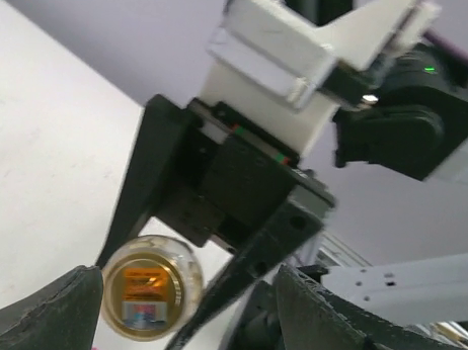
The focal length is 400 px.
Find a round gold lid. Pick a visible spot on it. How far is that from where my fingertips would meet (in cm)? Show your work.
Where the fingertips would meet: at (187, 273), depth ≈ 14.9 cm
Round gold lid: at (142, 284), depth ≈ 16.6 cm
Forward = object depth − fingertip depth = 16.6 − 14.9 = 1.7 cm
Right of the fingertips ≈ -1.9 cm
Down from the fingertips ≈ 0.7 cm
Distance = √(forward² + right² + down²) = √(1.7² + (-1.9)² + 0.7²) = 2.6 cm
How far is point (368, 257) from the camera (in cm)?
73.1
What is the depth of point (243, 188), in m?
0.20
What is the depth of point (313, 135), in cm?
18.1
